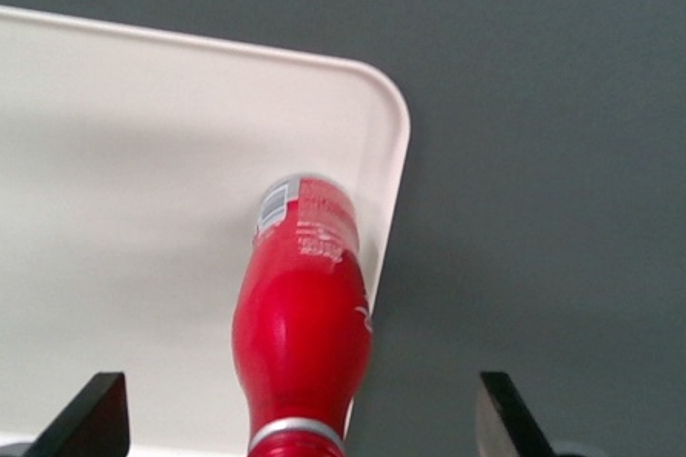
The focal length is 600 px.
Operator: For the tray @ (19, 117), what's the left/right correction for the gripper, in cm?
Robot: 14.5 cm left
Operator: camera to the coke bottle distance pls
Report lengths in cm.
Robot: 19.2 cm
Operator: Given the gripper's current pointing direction, how far ahead of the fingertips is the tray, in cm?
Robot: 14.2 cm
Operator: For pointing straight at the tray, is the needed shift up or down in the camera frame?
Robot: up
